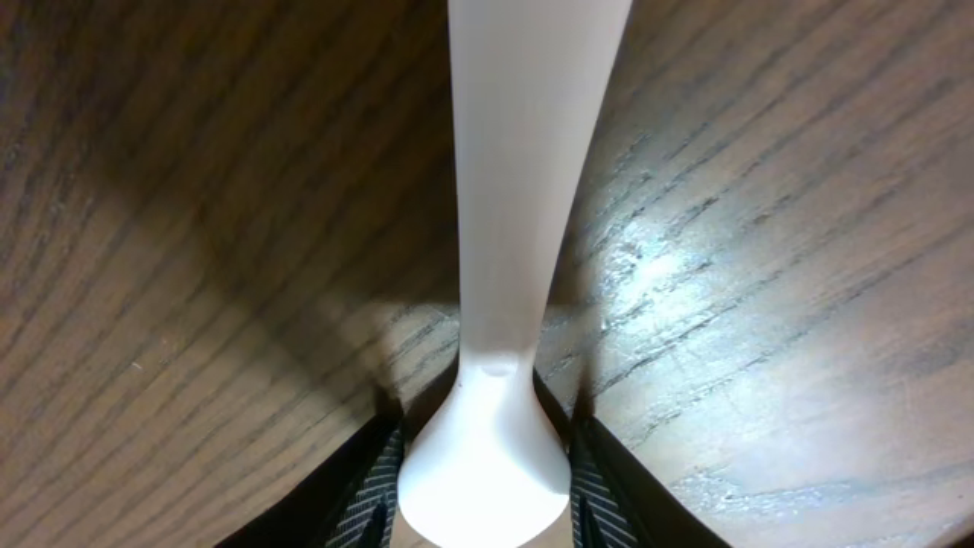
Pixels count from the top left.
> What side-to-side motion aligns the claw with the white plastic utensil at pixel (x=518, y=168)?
0.5 cm to the right
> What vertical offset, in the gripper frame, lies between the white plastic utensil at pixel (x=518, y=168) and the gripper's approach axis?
5.7 cm up
